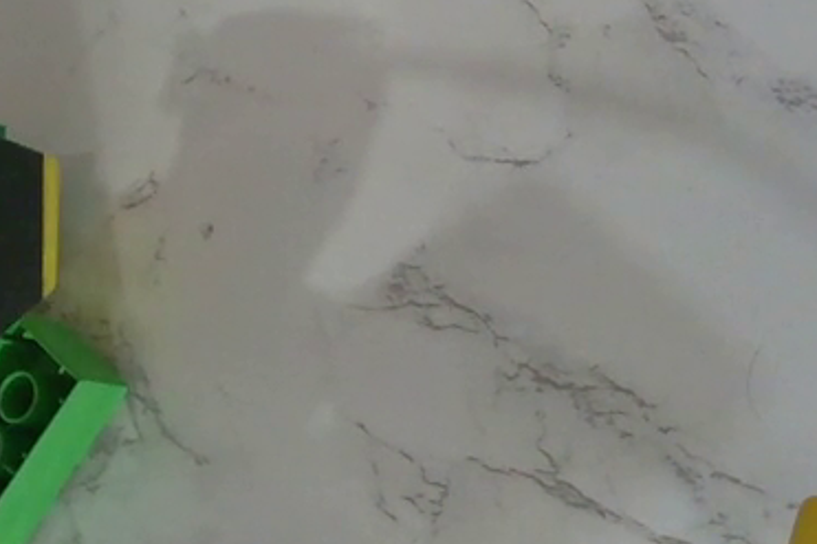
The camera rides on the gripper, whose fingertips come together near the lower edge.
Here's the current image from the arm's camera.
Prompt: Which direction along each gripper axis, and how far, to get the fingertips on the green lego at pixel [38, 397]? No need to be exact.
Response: Go 8 centimetres to the left, 6 centimetres down and 10 centimetres forward.

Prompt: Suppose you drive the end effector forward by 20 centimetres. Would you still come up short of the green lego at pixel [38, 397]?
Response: No.

